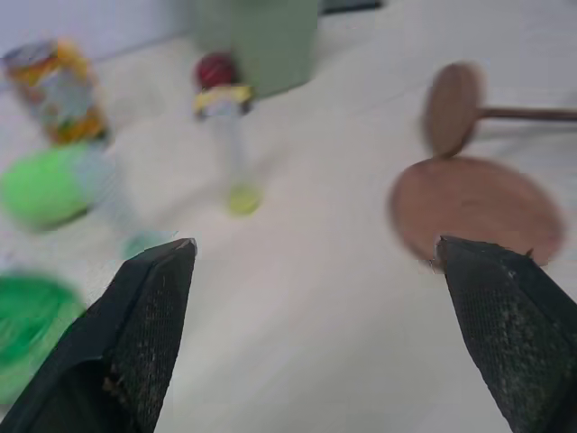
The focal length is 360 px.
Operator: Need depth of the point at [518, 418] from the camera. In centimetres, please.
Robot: The point at [518, 418] appears at a camera distance of 6.8 centimetres.
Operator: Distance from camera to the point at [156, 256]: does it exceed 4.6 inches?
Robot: no
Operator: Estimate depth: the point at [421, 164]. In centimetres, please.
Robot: The point at [421, 164] lies at roughly 36.1 centimetres from the camera.
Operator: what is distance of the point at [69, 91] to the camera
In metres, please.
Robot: From the lens, the point at [69, 91] is about 0.378 metres away.
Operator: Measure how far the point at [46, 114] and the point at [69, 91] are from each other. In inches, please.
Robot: The point at [69, 91] lies at a distance from the point at [46, 114] of about 1.4 inches.
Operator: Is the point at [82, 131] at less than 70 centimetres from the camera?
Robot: yes
